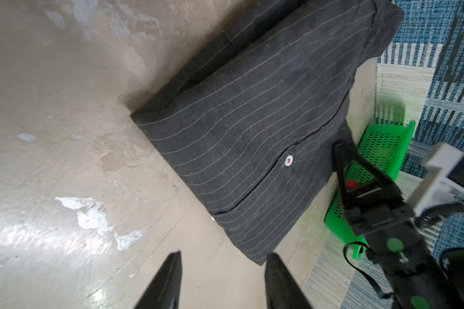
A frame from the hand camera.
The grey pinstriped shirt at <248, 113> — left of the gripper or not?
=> No.
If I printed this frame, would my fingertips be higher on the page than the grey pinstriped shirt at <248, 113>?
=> No.
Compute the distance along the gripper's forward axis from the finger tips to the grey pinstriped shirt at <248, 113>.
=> Close to 9.8cm.
